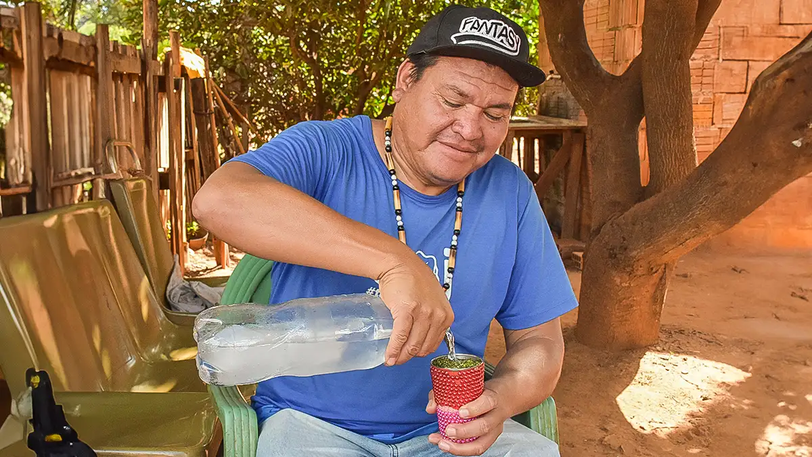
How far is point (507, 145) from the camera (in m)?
9.047
